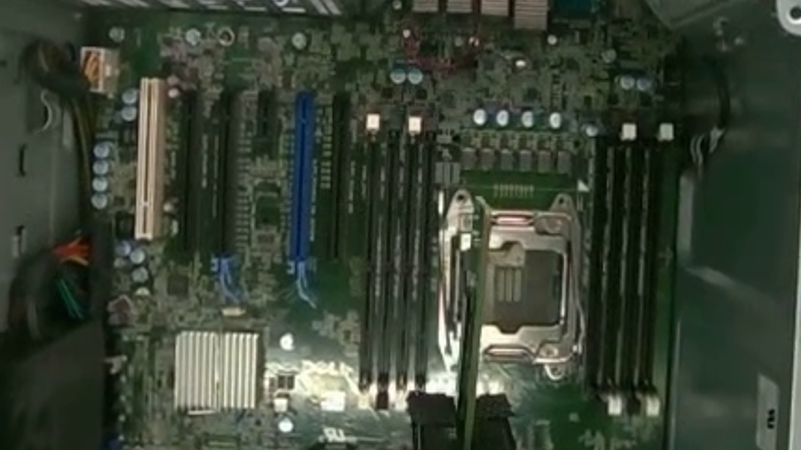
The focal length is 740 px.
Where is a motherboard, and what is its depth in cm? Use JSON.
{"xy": [295, 165], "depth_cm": 39.8}
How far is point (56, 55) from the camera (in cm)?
35.5
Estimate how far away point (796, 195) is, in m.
0.27
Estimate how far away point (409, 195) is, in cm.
40.5
